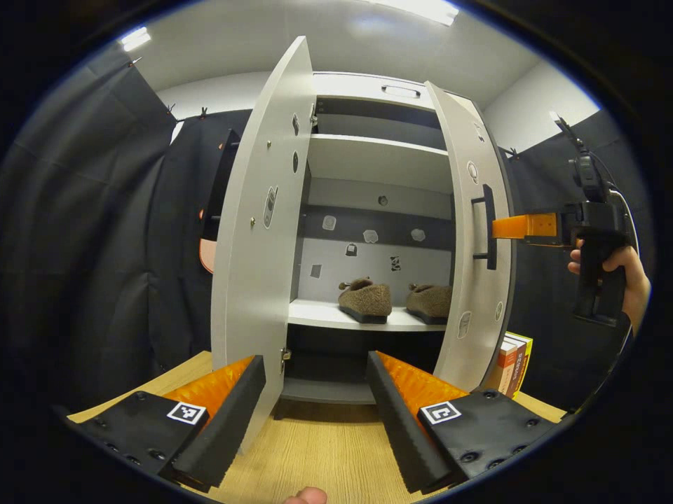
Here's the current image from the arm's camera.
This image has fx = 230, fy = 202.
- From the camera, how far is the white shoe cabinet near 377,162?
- ~24.4 inches
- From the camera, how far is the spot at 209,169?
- ~33.5 inches
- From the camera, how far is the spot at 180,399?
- ~2.5 inches
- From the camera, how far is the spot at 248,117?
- ~35.0 inches
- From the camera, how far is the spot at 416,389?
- ~3.6 inches
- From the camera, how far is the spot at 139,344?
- ~24.5 inches
